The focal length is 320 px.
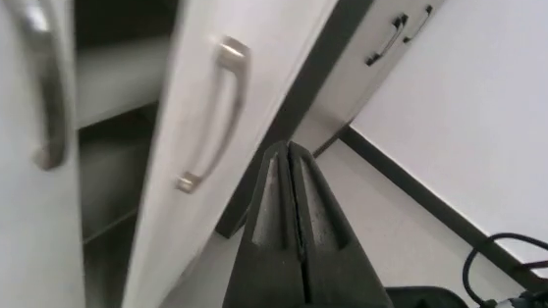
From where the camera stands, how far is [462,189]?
125.4 cm

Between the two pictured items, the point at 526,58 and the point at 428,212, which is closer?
the point at 526,58

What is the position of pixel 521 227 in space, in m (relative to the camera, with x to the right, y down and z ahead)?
(0.902, 0.268, 1.184)

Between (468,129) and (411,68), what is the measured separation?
0.298 meters

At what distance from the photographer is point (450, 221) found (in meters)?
1.322

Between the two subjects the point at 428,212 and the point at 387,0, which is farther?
the point at 428,212

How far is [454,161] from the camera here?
4.034ft

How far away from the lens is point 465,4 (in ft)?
3.370

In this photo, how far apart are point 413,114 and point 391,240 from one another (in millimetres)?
481

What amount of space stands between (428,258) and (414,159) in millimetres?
387

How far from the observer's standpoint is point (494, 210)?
4.021ft

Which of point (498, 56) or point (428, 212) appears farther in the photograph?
point (428, 212)

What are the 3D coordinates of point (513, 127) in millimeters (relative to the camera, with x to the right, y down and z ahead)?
(793, -89, 1091)

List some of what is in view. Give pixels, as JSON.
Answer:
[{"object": "shelf", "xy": [116, 78]}]

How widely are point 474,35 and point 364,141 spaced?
523mm

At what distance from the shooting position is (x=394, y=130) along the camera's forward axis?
4.263 feet

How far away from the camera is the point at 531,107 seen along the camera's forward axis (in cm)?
104.7

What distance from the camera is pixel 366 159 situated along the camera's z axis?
1387 millimetres
